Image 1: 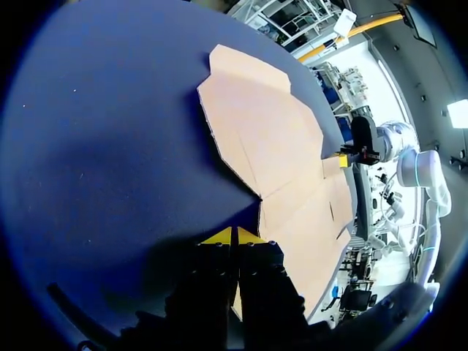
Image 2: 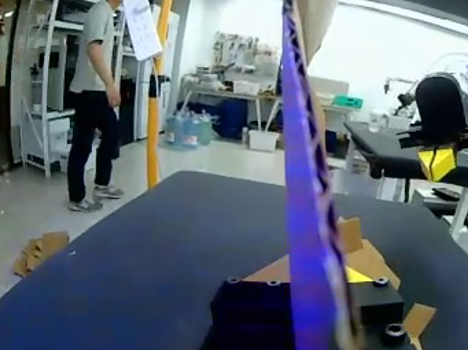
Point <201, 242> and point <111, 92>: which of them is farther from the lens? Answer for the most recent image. point <111, 92>
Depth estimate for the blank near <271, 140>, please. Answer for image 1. 0.165 meters
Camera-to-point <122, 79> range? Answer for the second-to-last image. 0.080 meters
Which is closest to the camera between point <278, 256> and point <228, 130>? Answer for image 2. point <278, 256>
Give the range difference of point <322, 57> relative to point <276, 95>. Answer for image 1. 2.727 meters
